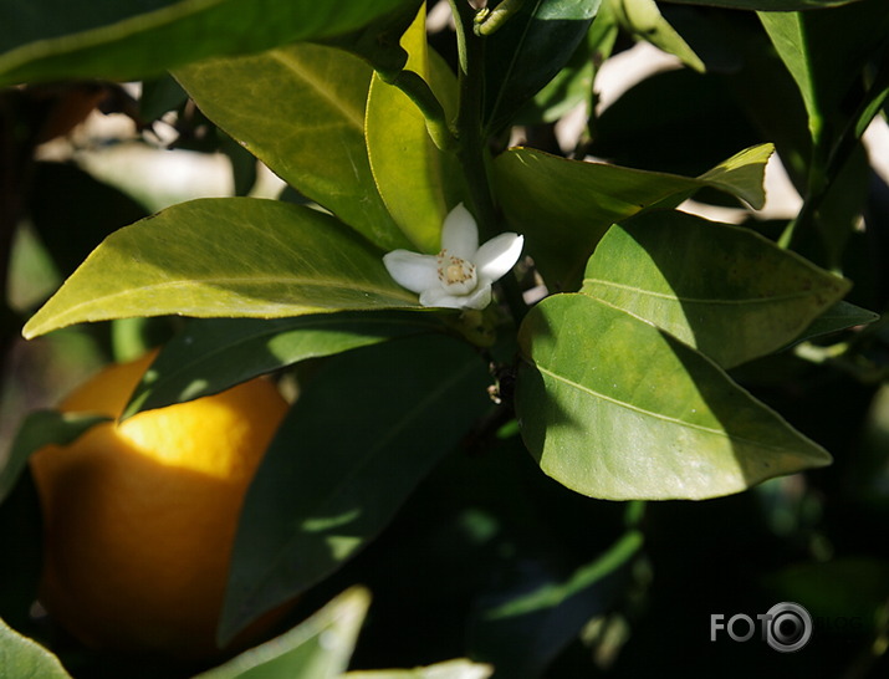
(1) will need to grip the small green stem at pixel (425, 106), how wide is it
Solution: 0.004 metres
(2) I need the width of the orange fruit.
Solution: 0.071 metres
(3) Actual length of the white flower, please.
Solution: 0.030 metres
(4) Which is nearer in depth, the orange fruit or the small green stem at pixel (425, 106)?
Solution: the small green stem
